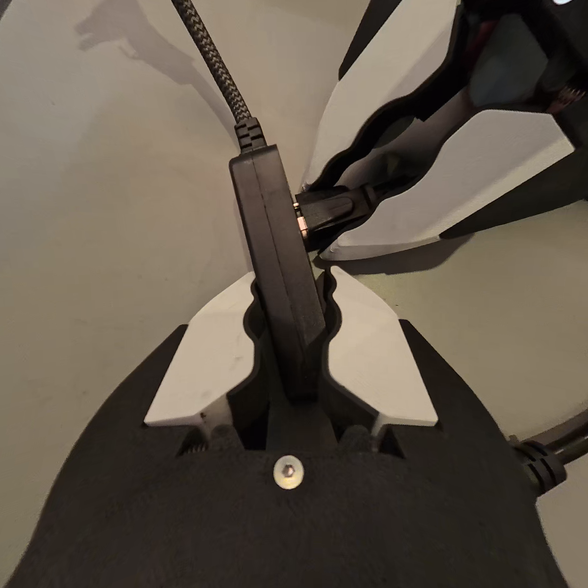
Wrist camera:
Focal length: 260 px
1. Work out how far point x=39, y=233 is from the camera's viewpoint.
It's 6 in away.
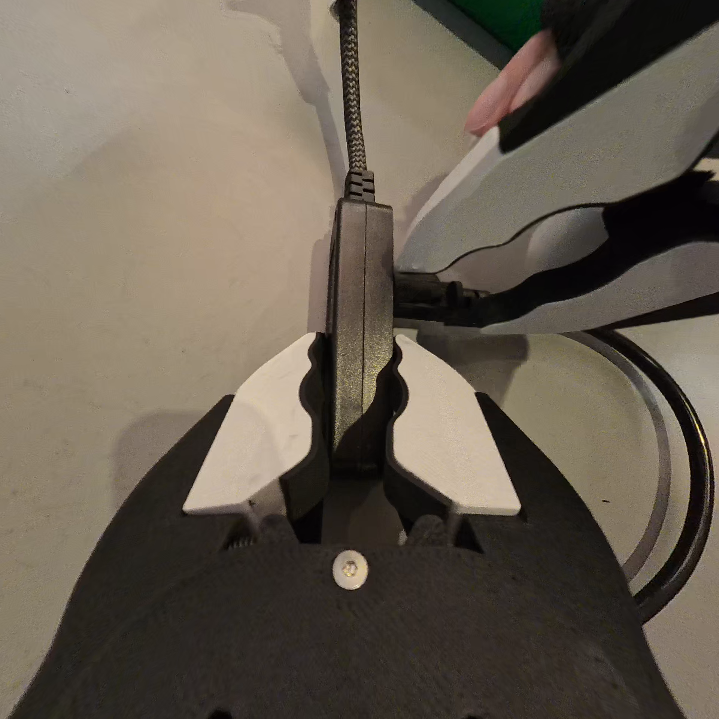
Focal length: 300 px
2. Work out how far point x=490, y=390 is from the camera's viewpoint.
It's 7 in away.
